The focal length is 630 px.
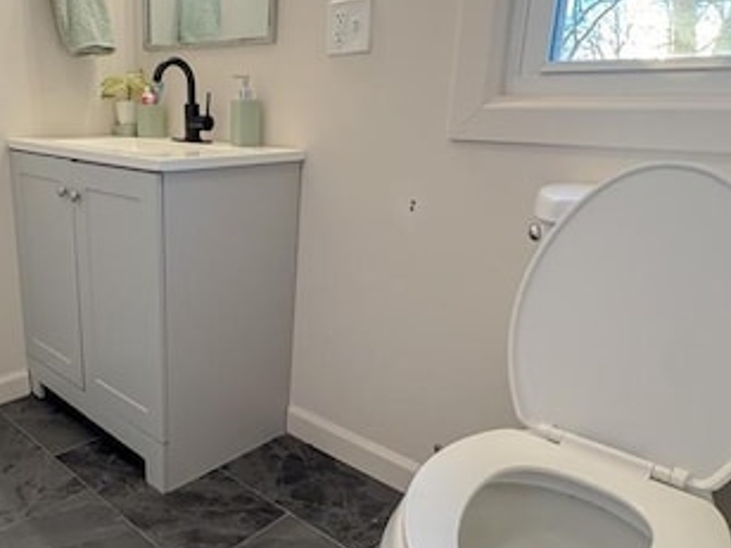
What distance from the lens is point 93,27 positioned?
1.67 m

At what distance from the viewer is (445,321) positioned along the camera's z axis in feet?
4.93

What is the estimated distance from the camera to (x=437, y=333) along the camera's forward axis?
152 cm

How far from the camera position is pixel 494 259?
140 cm

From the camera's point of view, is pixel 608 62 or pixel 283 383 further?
pixel 283 383

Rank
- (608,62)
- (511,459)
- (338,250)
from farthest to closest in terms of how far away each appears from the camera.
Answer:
(338,250) → (608,62) → (511,459)

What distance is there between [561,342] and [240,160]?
2.57 ft

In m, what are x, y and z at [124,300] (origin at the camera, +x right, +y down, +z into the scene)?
(-0.59, 0.06, 1.44)

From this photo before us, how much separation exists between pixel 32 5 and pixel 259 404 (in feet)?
4.29

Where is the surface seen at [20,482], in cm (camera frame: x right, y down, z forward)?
(-89, 54, 145)

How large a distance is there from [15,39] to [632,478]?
70.0 inches

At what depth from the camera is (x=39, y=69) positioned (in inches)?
66.5

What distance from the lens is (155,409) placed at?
1452mm

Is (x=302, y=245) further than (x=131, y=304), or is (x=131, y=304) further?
(x=302, y=245)

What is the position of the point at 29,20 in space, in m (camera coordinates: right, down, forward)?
(-0.97, -0.73, 1.63)

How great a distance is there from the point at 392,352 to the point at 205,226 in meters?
0.56

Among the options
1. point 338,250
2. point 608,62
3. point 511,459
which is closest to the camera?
point 511,459

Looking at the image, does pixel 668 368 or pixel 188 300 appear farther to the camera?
pixel 188 300

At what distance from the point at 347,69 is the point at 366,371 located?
753mm

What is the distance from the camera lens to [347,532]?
146 centimetres

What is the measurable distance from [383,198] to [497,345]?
1.38ft

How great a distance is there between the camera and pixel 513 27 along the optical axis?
132cm

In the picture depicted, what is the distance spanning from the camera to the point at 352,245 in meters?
1.61
